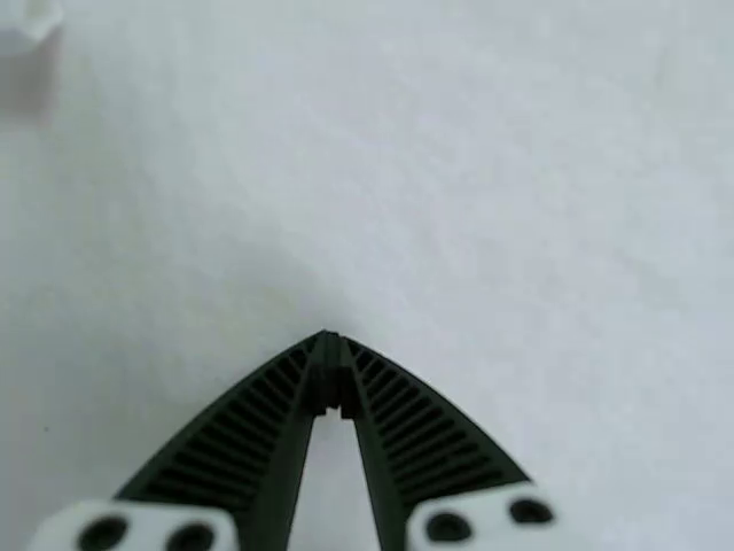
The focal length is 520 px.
the surface at (422,52) observed depth = 4.3 inches
the surface at (397,380) depth value = 4.1 inches
farther one between the surface at (681,406) and the surface at (47,455) = The surface at (47,455)
the surface at (37,124) z distance from camera = 4.8 inches
camera depth of the surface at (676,60) = 4.2 inches
the surface at (626,476) distance to camera = 4.9 inches
